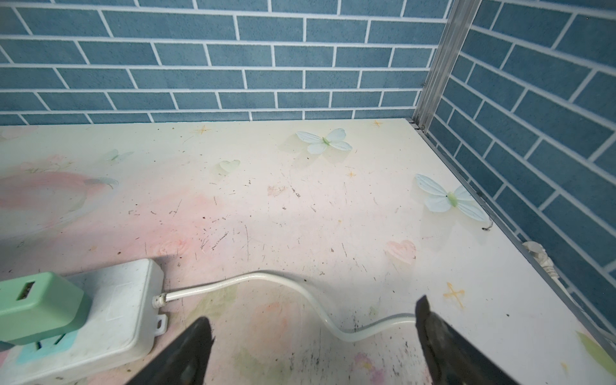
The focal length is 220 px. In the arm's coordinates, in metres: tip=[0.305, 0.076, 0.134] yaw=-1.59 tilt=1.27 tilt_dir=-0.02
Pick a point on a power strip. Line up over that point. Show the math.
Power strip: pixel (114, 340)
Where the gripper would land: (310, 381)
Offset right in the image ≈ -0.156 m
Offset up in the image ≈ 0.021 m
Image right, in the arm's axes = (cos(yaw), sin(yaw)) = (cos(-1.59), sin(-1.59)) = (-0.019, -1.000)
Image up, in the arm's axes = (-sin(yaw), cos(yaw)) = (1.000, -0.019)
Move = offset right × image right + offset up × image up = -0.156 × (-0.019, -1.000) + 0.021 × (1.000, -0.019) = (0.024, 0.156) m
New position = tip + move = (0.305, 0.076) + (0.024, 0.156) = (0.329, 0.232) m
Distance to move = √(0.024² + 0.156²) = 0.158 m
Already lined up (within 0.02 m)? 0.158 ≥ 0.02, so no
